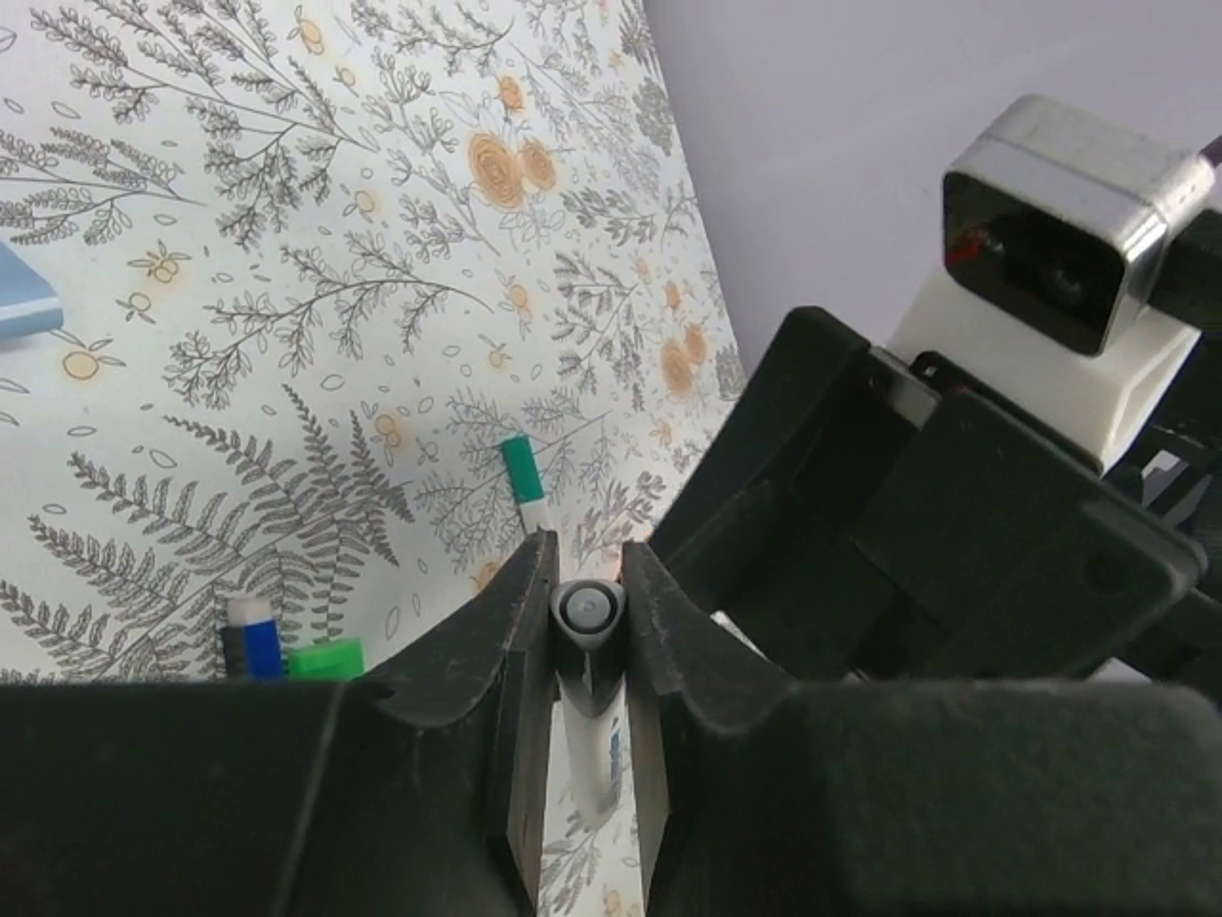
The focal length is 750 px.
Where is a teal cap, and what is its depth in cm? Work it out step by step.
Location: (520, 457)
Edges: (514, 439), (531, 501)
Size in the image = √((531 - 514)² + (501 - 439)²) = 64 px
Physical size ≈ 3.0 cm
Depth = focal length × physical size / size in the image = 750 × 3.0 / 64 = 35.2 cm
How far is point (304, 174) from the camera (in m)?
0.283
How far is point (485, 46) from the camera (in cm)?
39.2
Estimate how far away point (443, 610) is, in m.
0.301
